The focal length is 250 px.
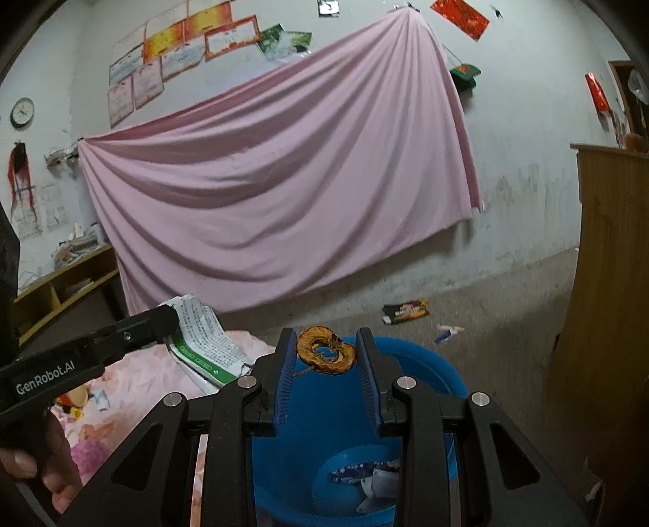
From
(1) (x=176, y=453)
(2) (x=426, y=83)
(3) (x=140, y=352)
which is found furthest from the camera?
(2) (x=426, y=83)

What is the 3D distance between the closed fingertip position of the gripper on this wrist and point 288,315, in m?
1.121

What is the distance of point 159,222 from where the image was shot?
943mm

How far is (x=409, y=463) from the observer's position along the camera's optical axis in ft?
0.143

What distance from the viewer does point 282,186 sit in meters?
0.965

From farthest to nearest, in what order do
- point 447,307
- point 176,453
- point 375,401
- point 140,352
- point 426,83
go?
1. point 447,307
2. point 426,83
3. point 140,352
4. point 375,401
5. point 176,453

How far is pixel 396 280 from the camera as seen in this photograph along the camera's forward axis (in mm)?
1168

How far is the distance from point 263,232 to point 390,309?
702mm

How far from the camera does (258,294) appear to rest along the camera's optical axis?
1049mm

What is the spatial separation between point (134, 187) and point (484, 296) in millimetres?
1789

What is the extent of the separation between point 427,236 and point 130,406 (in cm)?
111.1

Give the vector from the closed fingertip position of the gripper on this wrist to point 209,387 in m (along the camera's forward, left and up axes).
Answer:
(0.000, 0.070, -0.035)

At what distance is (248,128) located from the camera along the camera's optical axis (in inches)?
34.16

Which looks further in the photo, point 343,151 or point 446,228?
point 446,228

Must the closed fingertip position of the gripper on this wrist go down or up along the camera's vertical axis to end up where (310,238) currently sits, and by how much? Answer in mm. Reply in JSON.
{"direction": "up", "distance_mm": 167}

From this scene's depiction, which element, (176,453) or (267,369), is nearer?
(176,453)

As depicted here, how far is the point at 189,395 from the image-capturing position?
23.3 cm

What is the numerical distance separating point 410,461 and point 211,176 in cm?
109.2

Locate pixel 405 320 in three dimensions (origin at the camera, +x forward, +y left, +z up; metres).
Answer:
(1.078, -0.380, -0.231)

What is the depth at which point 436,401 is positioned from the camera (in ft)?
0.210

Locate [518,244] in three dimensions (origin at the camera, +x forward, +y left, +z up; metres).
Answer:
(1.102, -1.131, 0.149)

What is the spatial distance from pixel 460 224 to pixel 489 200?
0.224 m

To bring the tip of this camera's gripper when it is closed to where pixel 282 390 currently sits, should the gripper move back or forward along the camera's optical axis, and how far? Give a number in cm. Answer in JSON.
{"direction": "back", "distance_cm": 5.0}

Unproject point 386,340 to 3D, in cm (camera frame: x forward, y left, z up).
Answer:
(33.0, -9.0, -9.8)

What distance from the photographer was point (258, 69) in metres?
0.812

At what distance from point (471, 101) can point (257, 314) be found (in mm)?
1530

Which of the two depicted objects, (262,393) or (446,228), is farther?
(446,228)
